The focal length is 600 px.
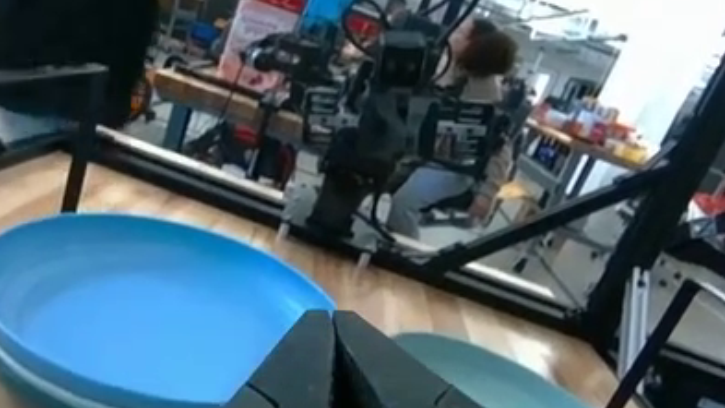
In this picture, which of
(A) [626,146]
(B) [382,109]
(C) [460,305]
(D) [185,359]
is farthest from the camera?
(A) [626,146]

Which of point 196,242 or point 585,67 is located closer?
point 196,242

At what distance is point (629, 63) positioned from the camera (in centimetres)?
466.7

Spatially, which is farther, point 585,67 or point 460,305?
point 585,67

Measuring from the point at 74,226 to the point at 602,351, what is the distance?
670 mm

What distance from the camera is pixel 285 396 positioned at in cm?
6.9

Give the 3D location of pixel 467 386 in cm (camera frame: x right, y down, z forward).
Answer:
(7.0, 12.5, 41.5)

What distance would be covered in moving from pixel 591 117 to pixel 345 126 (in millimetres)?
4251

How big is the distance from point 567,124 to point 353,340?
15.300 ft

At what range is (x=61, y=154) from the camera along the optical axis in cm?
73.2

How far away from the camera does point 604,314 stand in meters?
0.797

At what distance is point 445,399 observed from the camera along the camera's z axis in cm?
7.2

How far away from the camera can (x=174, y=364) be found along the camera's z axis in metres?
0.303

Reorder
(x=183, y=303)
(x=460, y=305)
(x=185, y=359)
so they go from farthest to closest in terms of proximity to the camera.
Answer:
(x=460, y=305)
(x=183, y=303)
(x=185, y=359)

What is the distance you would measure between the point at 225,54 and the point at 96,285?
1.758 metres

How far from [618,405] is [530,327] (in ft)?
0.971

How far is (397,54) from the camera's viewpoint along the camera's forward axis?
592mm

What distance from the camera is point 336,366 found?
84 mm

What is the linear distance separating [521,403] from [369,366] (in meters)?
0.367

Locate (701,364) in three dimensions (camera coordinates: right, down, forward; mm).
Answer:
(425, 205, 805)

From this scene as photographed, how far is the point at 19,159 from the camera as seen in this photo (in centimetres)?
64.7

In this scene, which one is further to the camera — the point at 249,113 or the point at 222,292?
the point at 249,113

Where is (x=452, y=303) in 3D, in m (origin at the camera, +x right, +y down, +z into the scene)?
(0.108, 0.124, 0.753)
